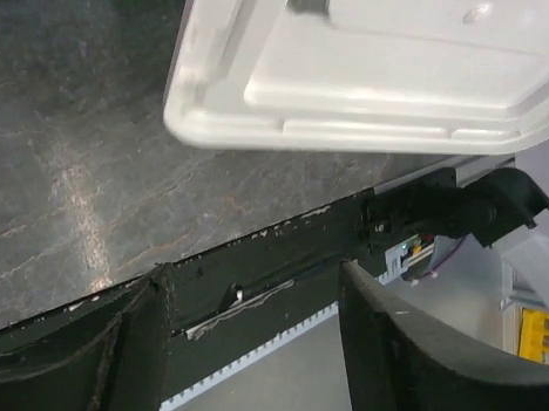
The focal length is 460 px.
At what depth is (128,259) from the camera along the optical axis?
1.198 ft

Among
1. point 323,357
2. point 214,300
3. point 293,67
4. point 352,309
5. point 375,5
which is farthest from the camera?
point 323,357

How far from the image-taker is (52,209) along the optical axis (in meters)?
0.324

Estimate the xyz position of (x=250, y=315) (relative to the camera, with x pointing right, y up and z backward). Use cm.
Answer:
(-2.4, -10.8, -44.9)

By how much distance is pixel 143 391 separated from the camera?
0.348ft

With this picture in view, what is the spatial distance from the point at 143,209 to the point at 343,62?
211mm

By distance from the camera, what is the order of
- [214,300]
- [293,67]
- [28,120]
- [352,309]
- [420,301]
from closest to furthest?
[352,309] → [293,67] → [28,120] → [214,300] → [420,301]

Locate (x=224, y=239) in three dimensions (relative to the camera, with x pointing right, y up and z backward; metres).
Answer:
(-0.046, -0.032, -0.424)

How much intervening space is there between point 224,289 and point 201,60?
0.272 m

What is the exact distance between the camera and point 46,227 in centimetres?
32.3

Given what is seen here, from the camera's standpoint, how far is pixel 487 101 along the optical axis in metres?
0.298

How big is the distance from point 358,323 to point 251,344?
357mm

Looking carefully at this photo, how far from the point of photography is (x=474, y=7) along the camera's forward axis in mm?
210

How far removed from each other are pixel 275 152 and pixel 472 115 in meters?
0.198

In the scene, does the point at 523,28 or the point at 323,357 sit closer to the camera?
the point at 523,28

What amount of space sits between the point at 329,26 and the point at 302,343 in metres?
0.377

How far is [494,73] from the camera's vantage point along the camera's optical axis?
26.9 cm

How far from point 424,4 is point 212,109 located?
0.345 feet

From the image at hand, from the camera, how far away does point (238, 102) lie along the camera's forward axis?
0.225 metres

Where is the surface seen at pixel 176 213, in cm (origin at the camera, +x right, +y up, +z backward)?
(-8.3, -0.7, -38.9)

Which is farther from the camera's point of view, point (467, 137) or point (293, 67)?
point (467, 137)

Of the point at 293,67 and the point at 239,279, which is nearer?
the point at 293,67

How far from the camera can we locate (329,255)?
515mm
